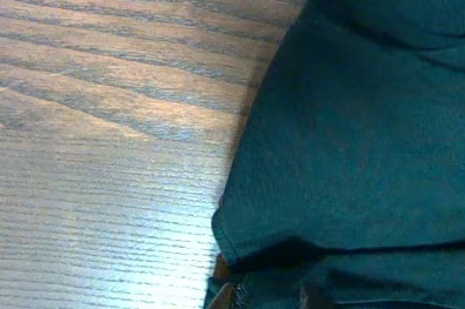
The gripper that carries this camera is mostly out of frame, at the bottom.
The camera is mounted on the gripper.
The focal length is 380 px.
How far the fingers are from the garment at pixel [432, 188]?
14 cm

